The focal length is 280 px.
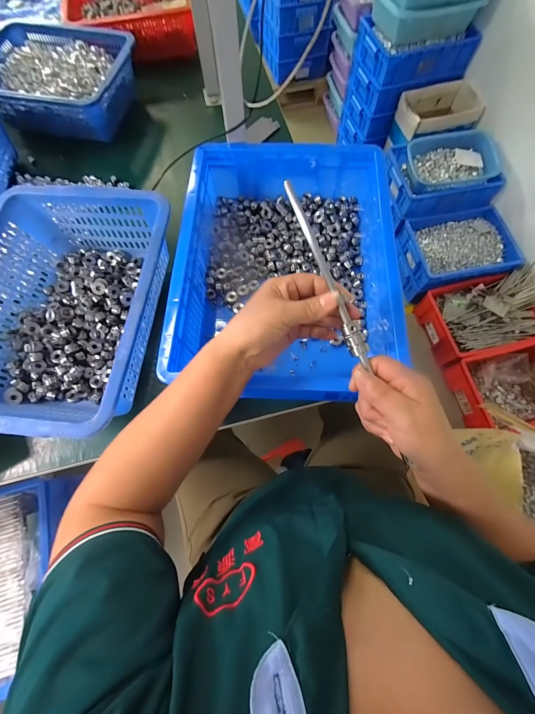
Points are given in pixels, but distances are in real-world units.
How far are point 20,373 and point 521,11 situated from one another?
2011 mm

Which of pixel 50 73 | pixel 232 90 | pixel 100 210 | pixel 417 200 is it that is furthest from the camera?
pixel 417 200

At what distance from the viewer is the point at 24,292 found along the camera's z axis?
0.460 metres

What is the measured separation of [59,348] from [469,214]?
1.730 meters

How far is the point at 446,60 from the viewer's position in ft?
4.111

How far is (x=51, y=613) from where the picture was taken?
7.56 inches

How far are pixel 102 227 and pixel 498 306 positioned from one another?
1419mm

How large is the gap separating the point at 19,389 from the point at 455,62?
2.018 m

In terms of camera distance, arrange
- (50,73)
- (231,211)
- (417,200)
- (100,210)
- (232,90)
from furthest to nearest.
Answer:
(417,200)
(50,73)
(231,211)
(100,210)
(232,90)

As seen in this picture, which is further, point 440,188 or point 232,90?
point 440,188

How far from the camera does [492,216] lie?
131.4cm

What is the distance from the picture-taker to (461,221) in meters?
1.337

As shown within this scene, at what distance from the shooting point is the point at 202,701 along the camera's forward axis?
144 millimetres

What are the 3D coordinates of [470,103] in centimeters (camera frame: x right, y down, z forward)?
(93.7, -116.7, 130.1)

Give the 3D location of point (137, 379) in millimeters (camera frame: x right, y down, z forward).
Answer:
(-201, 34, 436)

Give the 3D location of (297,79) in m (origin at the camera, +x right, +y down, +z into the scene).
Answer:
(0.196, -1.789, 1.816)

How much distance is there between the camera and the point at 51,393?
0.429 metres

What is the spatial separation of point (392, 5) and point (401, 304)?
1.540 meters

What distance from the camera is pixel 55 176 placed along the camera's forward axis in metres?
0.589

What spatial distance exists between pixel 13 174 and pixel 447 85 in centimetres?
171.9

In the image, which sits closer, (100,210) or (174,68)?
(100,210)

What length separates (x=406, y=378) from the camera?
0.864ft

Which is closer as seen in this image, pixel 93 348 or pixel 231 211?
pixel 93 348
